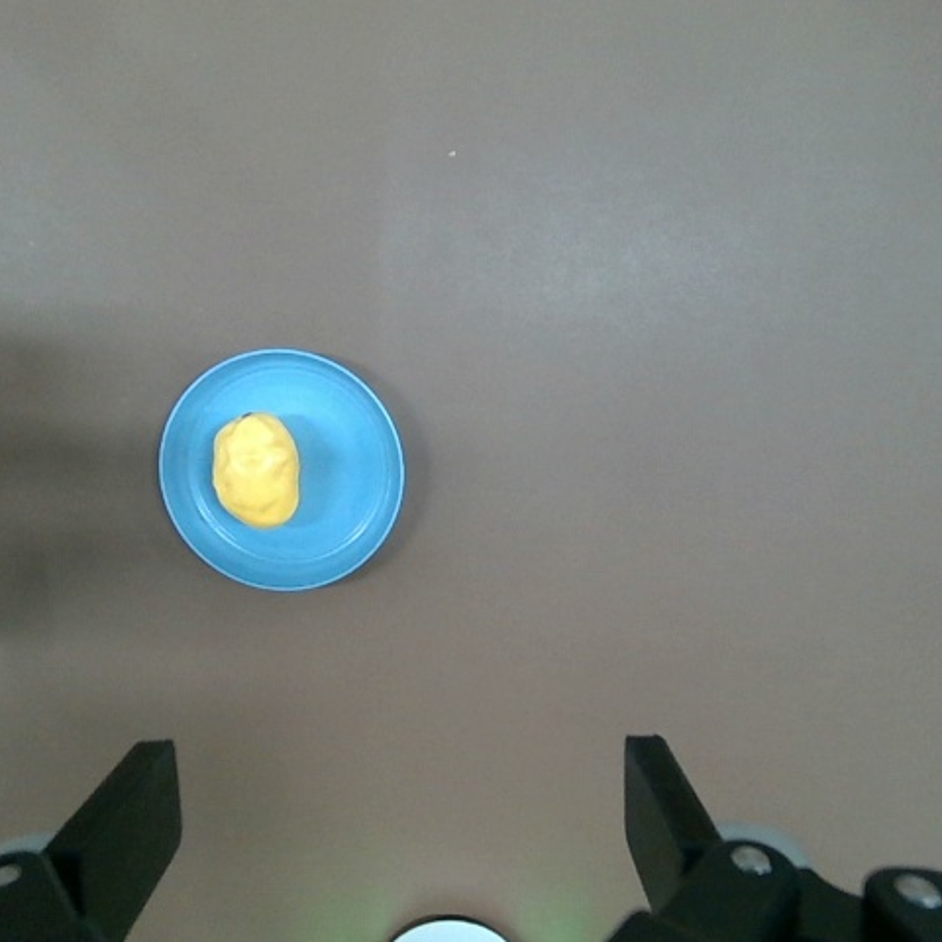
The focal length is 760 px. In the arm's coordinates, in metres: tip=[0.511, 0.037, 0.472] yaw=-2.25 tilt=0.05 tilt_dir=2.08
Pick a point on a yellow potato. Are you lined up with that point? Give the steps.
Yellow potato: pixel (254, 450)
Going straight down, the gripper lands at: (444, 451)
Offset right in the picture ~ -0.144 m
Offset up in the picture ~ 0.011 m
Picture right, in the arm's axes = (cos(yaw), sin(yaw)) = (cos(-2.25), sin(-2.25)) = (-0.628, -0.778)
Picture up, in the arm's axes = (-sin(yaw), cos(yaw)) = (0.778, -0.628)
Move = offset right * picture right + offset up * picture up = -0.144 * (-0.628, -0.778) + 0.011 * (0.778, -0.628) = (0.099, 0.105) m
New position = tip + move = (0.511, 0.037) + (0.099, 0.105) = (0.610, 0.142) m
Distance to move = sqrt(0.099**2 + 0.105**2) = 0.144 m
Lined up (within 0.02 m)? 0.144 >= 0.02, so no
